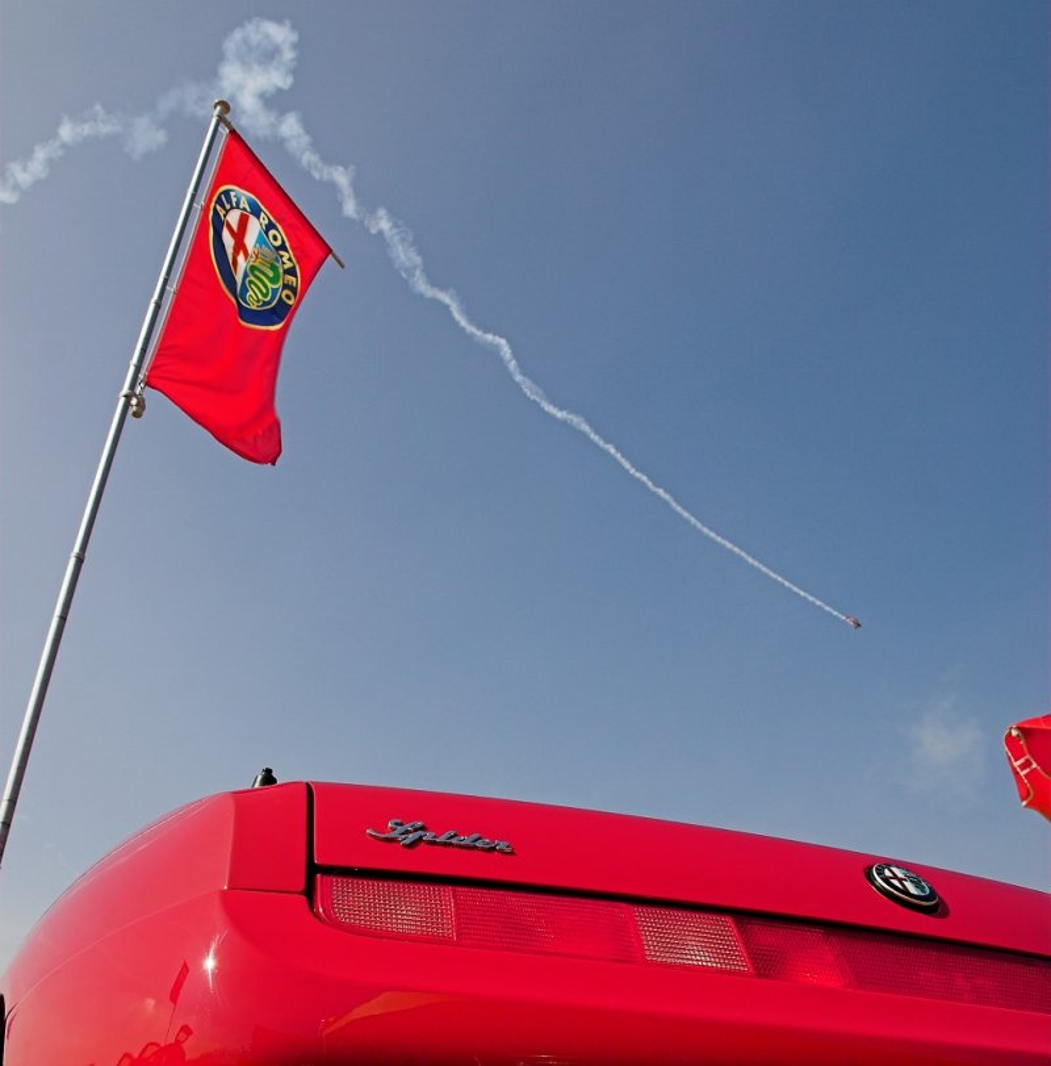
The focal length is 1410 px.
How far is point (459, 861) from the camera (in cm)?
123.0
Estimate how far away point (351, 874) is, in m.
1.212
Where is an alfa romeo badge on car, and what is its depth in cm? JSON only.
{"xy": [903, 886], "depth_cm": 129.5}
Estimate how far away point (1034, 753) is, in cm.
186.8
